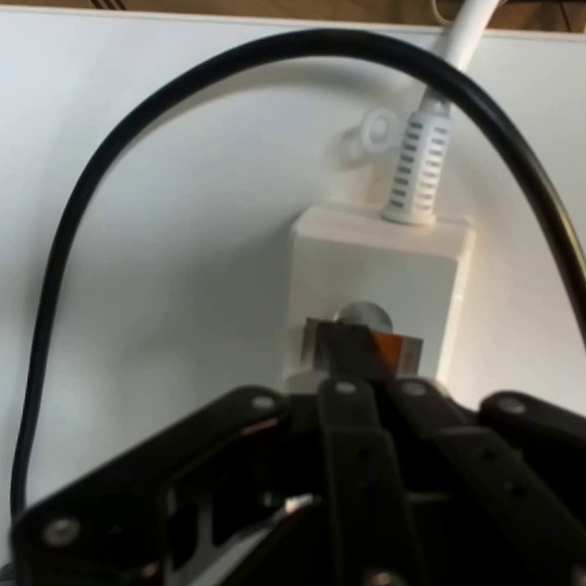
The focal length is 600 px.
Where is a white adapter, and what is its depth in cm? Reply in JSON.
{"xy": [368, 259], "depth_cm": 16.6}
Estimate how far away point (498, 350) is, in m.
0.191
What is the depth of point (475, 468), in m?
0.094
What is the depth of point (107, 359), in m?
0.253
